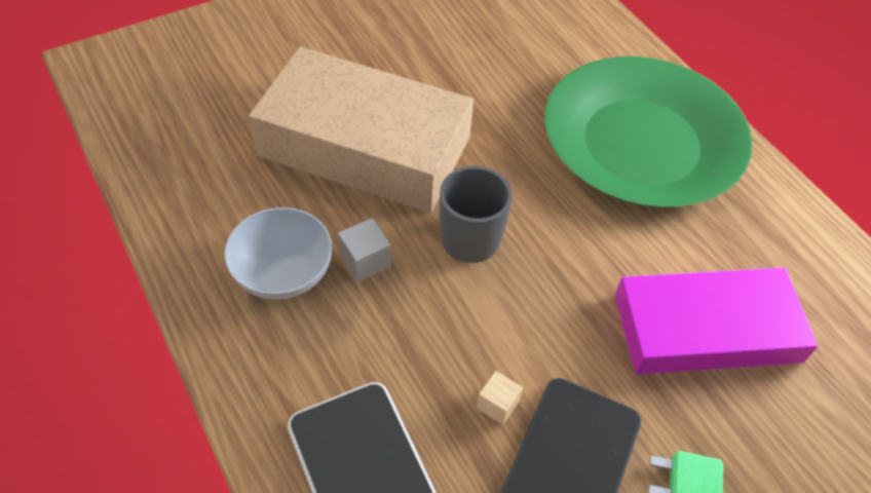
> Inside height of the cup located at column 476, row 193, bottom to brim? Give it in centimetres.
Roughly 6 cm.
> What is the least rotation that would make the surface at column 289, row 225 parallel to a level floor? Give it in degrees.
Roughly 58°.
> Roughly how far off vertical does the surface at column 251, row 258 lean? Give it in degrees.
Roughly 49°.
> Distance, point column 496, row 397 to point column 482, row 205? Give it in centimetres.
Roughly 18 cm.
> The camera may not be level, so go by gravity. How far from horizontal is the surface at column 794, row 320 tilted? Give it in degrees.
Roughly 0°.
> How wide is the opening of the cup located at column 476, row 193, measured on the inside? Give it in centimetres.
Roughly 5 cm.
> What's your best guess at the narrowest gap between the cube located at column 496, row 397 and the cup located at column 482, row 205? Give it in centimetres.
Roughly 11 cm.
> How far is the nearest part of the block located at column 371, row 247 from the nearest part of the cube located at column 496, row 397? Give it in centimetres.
Roughly 13 cm.
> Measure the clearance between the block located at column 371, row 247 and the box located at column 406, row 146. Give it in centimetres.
Roughly 5 cm.
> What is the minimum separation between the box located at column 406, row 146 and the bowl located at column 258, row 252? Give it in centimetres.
Roughly 6 cm.
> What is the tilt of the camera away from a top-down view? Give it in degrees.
Roughly 36°.
